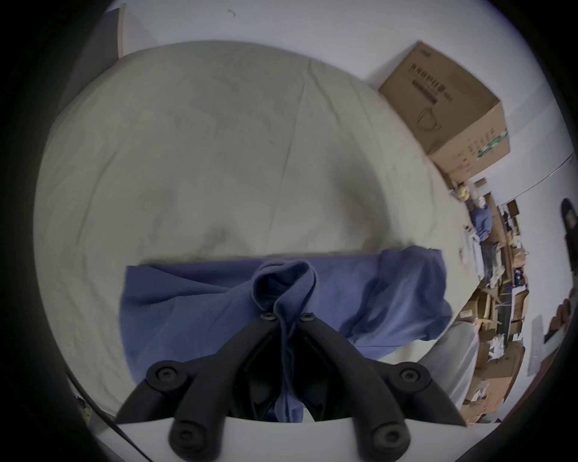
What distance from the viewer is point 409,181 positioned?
1.136 ft

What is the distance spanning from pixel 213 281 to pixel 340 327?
0.142 meters

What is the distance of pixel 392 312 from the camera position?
0.524ft

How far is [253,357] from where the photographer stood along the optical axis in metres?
0.058

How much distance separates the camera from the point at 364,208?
0.245 m

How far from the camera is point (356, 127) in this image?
33.6cm

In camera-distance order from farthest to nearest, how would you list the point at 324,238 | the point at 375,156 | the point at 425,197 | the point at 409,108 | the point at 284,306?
1. the point at 409,108
2. the point at 425,197
3. the point at 375,156
4. the point at 324,238
5. the point at 284,306

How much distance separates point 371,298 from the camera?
0.597ft

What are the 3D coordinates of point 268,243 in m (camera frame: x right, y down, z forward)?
(-0.021, 0.012, 0.177)

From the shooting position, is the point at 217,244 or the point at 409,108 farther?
the point at 409,108

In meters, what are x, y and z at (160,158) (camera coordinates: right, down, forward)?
(-0.163, -0.093, 0.162)

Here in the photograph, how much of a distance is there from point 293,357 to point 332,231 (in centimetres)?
15.6

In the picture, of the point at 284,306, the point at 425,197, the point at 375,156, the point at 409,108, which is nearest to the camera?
the point at 284,306

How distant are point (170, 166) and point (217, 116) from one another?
11.6 centimetres

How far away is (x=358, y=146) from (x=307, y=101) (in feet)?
0.499

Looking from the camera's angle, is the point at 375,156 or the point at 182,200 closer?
the point at 182,200

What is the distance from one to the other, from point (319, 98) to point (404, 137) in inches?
14.95

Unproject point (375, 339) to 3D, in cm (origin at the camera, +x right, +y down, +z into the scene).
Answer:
(9.9, 12.4, 15.4)

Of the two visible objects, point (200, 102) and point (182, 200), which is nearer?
point (182, 200)

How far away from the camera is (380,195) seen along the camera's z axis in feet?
0.897

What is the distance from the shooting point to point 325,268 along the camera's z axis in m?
0.181

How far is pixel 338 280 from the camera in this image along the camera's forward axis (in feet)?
0.584

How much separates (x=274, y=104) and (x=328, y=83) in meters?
0.330
